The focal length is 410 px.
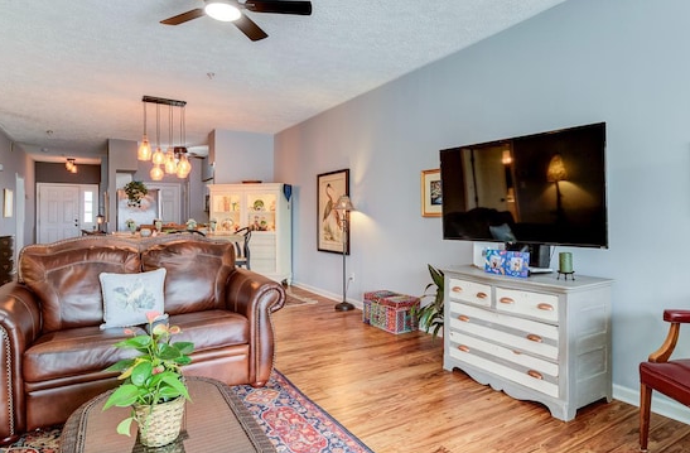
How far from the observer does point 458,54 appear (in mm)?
3851

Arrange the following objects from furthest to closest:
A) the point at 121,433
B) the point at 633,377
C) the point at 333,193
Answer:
the point at 333,193 > the point at 633,377 > the point at 121,433

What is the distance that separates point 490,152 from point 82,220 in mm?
11902

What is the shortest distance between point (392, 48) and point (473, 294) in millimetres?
2327

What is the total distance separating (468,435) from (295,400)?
1.08 m

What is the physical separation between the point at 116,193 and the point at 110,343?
728 cm

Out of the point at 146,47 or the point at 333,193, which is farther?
the point at 333,193

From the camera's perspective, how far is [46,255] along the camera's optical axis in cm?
278

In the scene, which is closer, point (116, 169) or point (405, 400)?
point (405, 400)

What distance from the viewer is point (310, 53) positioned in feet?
12.8

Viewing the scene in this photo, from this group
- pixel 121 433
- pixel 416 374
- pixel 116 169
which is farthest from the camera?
pixel 116 169

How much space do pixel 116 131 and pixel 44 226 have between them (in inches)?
224

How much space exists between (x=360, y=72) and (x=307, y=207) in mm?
2676

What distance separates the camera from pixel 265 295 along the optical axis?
9.46 feet

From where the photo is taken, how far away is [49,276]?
272 centimetres

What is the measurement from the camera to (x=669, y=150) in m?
2.48

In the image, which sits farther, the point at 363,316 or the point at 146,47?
the point at 363,316

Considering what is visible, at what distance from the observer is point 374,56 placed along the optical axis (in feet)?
13.0

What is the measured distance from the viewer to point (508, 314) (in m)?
2.76

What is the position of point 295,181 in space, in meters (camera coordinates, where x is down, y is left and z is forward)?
(-0.76, 0.83, 6.93)

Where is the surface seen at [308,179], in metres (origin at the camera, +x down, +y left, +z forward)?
(-0.74, 0.58, 6.52)

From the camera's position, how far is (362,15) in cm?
316

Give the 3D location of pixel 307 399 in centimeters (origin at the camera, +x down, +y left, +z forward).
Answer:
(113, 25, 271)
